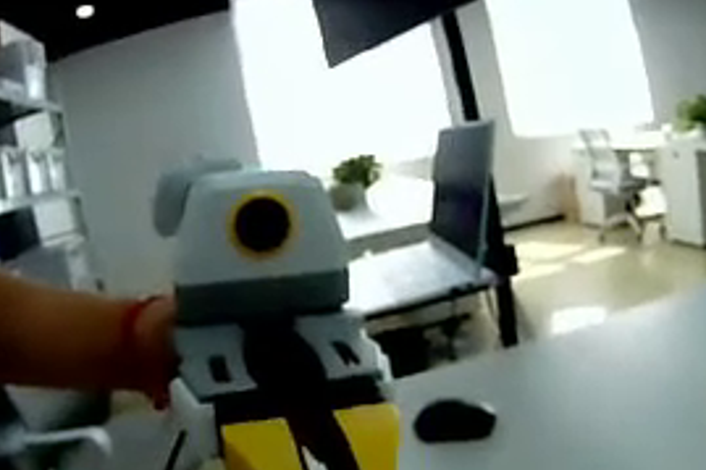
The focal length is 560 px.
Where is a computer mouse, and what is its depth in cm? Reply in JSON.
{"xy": [452, 418], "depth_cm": 63.0}
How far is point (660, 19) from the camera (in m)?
4.54
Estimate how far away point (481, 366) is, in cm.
79.1
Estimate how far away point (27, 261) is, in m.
2.57
